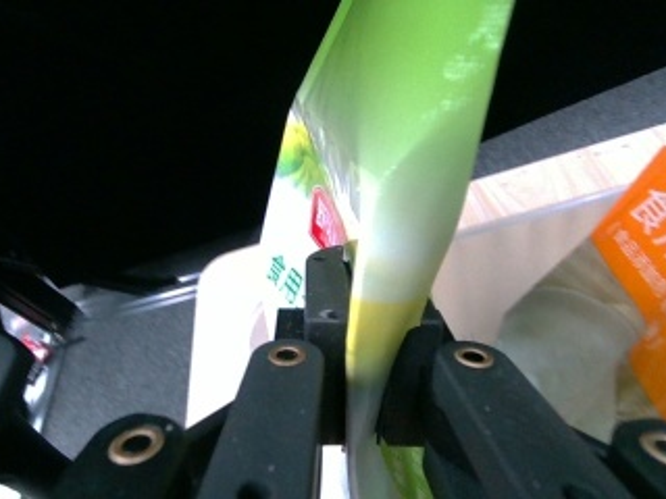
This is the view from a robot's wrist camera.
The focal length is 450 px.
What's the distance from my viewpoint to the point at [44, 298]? about 114.1 centimeters
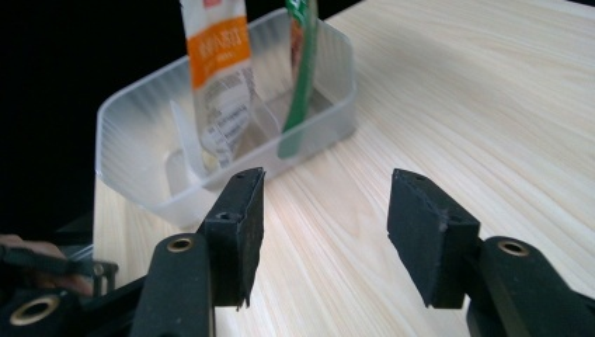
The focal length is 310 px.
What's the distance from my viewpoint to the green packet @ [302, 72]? about 24.5 centimeters
